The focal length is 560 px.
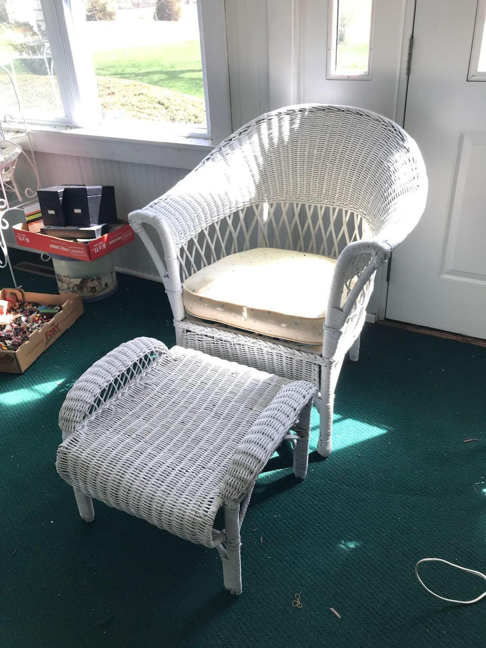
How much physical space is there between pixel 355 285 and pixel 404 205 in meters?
0.27

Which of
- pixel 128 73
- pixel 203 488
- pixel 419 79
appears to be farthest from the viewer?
pixel 128 73

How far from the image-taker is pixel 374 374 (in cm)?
202

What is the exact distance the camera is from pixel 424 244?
2.11 metres

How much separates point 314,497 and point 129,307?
1.36m

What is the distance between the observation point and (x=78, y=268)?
2.51 metres

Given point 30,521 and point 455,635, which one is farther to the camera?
point 30,521

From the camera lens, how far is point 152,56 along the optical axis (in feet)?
7.70

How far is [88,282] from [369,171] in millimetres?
1406

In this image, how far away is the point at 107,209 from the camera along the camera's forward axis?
8.22 ft

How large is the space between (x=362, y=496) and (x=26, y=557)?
902mm

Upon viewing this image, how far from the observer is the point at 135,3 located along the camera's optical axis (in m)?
2.27

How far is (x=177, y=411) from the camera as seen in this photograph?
1.44 m

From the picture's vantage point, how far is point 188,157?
7.67 ft

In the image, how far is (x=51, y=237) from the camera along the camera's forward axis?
241cm

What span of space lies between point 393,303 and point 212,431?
1.18m

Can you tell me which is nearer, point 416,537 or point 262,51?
point 416,537

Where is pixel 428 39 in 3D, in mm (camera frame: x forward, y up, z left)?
(1794, 914, -594)

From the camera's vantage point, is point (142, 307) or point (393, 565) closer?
point (393, 565)

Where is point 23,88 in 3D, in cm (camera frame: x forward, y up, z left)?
(280, 118, 110)

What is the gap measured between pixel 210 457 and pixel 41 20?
2.27m

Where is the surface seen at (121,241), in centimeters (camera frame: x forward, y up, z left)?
(252, 37, 55)

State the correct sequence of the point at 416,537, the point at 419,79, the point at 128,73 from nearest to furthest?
the point at 416,537, the point at 419,79, the point at 128,73
